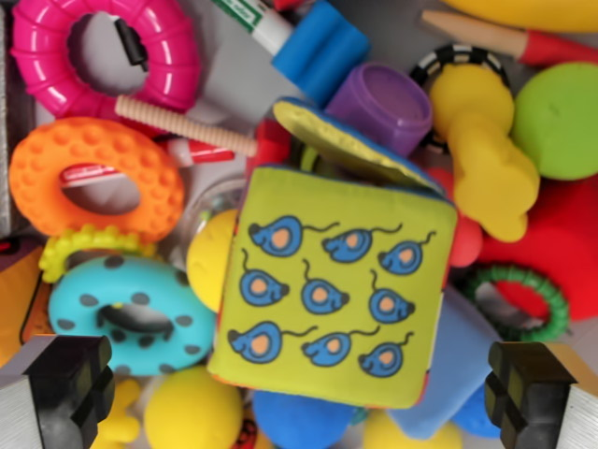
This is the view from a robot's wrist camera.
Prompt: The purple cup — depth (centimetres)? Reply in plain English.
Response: Judging by eye, the purple cup is 23.3 cm from the camera.

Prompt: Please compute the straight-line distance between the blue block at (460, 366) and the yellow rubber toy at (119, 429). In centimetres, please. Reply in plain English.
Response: The segment joining the blue block at (460, 366) and the yellow rubber toy at (119, 429) has a length of 20.7 cm.

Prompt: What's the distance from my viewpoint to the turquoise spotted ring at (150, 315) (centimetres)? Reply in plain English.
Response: The turquoise spotted ring at (150, 315) appears at a camera distance of 31.6 cm.

